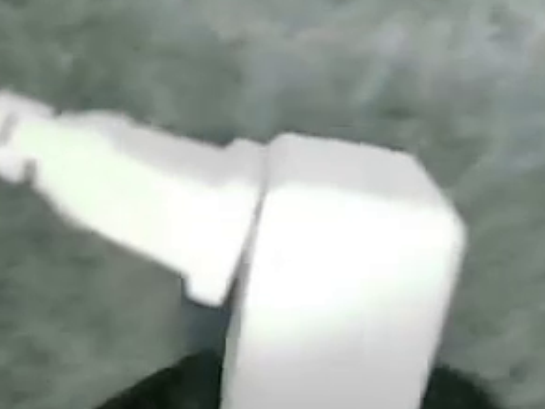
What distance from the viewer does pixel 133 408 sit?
0.369 feet

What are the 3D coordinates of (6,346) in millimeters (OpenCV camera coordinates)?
(-42, 23, 133)

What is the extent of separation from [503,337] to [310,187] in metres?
0.050

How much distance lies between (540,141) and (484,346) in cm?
3.2

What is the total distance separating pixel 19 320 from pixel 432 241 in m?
0.070

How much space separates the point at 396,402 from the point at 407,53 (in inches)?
1.91

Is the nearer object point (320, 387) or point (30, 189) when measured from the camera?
point (320, 387)

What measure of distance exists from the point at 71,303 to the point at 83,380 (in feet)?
0.043

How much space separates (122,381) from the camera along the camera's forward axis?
0.134m

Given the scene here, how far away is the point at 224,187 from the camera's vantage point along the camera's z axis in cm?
10.1

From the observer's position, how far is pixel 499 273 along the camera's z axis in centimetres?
12.7

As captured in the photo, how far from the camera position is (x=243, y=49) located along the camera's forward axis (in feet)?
0.397

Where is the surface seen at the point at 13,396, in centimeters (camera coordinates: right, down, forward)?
(-4.2, 3.1, 13.5)

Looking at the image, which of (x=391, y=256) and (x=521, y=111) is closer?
(x=391, y=256)

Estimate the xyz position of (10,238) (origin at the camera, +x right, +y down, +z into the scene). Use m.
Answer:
(-0.040, 0.005, 0.129)

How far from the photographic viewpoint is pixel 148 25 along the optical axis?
121 millimetres

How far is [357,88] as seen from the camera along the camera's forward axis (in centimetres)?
12.1

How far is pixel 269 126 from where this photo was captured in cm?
12.4

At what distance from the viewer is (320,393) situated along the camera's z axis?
0.337ft

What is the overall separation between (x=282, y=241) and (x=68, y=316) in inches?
1.96

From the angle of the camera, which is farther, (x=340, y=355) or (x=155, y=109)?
(x=155, y=109)
